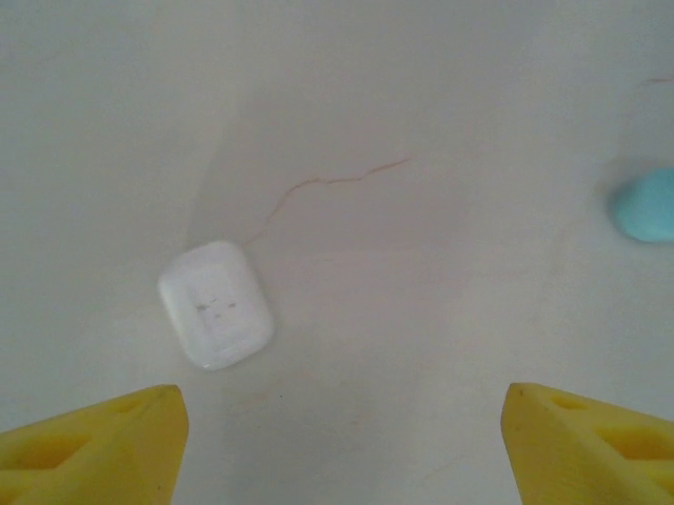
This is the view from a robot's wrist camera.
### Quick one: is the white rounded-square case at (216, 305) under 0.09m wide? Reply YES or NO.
YES

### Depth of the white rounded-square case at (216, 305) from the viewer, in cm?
Approx. 20cm

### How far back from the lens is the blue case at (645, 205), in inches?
Approx. 9in

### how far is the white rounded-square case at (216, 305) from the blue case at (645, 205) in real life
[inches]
Approx. 9in

